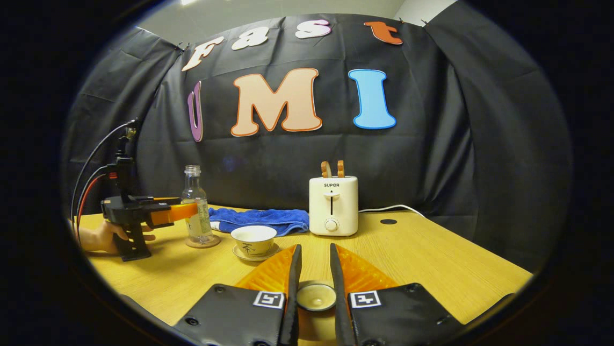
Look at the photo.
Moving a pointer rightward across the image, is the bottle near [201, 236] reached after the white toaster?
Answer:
No.
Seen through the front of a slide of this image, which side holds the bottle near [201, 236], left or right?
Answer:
Left.
